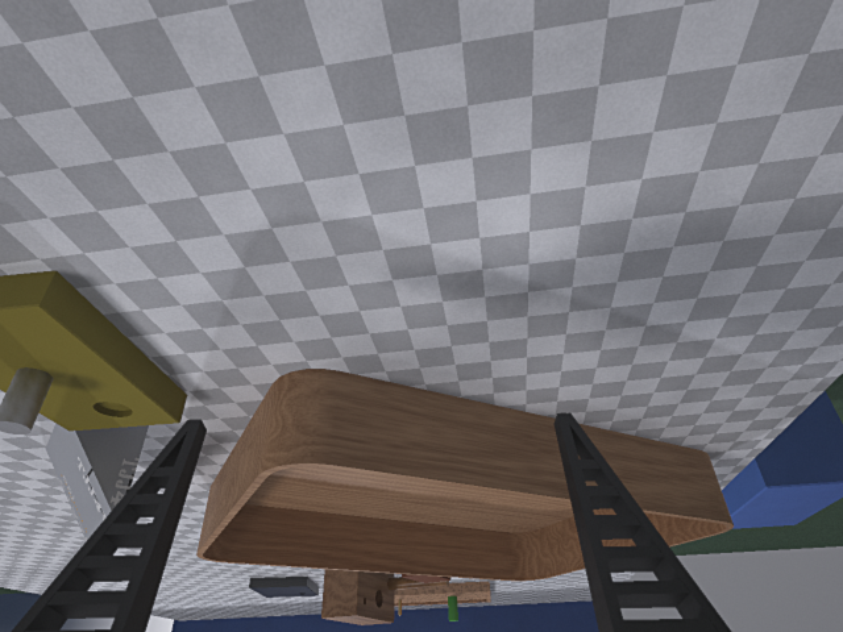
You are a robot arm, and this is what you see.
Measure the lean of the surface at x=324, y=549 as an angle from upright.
0°
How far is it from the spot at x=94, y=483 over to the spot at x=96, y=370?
8 cm
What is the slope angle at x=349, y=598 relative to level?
90°
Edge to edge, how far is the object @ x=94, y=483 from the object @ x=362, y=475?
4 cm
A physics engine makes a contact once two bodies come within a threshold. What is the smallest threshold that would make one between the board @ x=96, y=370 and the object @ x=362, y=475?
3 cm
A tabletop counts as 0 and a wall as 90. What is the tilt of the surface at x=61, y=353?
0°
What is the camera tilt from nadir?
55°
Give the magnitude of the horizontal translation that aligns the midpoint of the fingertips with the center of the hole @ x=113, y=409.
14 cm
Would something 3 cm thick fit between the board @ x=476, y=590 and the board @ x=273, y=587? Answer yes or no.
Yes
